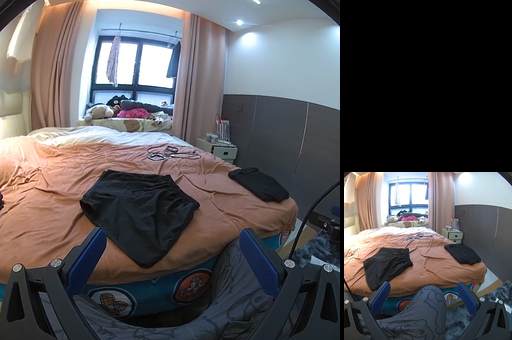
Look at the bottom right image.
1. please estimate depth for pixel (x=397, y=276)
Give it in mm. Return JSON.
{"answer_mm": 386}
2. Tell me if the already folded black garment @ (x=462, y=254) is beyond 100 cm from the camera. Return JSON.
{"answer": false}
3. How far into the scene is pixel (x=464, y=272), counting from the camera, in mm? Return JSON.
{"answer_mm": 459}
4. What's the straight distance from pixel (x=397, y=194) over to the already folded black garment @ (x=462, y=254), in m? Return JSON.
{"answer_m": 2.287}
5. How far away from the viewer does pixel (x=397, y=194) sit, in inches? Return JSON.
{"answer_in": 66.0}
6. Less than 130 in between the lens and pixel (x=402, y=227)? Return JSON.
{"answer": true}
